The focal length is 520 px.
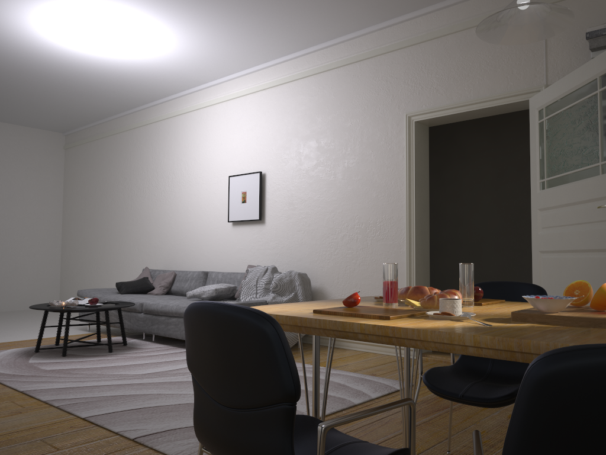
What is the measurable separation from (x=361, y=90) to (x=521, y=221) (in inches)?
141

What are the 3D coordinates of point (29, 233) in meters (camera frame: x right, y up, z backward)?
(-5.18, -0.10, -9.23)

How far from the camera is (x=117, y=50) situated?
5.84m

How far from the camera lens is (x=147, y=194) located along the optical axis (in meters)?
7.81

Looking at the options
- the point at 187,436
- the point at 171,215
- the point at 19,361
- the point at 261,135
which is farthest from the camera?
the point at 171,215

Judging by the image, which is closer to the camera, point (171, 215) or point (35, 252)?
point (171, 215)

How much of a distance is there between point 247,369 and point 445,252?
7537 millimetres

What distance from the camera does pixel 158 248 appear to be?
24.8 ft

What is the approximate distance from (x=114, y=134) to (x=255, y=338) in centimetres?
835

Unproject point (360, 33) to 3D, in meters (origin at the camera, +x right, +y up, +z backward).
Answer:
(0.36, 1.96, -5.29)

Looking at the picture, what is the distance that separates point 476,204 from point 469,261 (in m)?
0.88

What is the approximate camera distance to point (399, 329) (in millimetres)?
1189

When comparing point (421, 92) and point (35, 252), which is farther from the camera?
point (35, 252)

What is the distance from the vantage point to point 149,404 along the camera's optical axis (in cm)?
319

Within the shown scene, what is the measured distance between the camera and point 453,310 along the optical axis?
1.36 meters

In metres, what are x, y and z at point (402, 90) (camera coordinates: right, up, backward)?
(0.74, 1.30, -4.99)

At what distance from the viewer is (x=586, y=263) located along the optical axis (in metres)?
3.37

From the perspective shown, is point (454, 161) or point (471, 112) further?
point (454, 161)

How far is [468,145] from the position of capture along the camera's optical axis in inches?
320

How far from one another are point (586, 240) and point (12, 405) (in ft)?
12.2

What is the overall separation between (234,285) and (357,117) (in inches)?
88.0

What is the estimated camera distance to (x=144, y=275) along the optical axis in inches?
271

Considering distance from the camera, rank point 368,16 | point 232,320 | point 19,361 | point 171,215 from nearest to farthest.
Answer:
point 232,320 < point 19,361 < point 368,16 < point 171,215
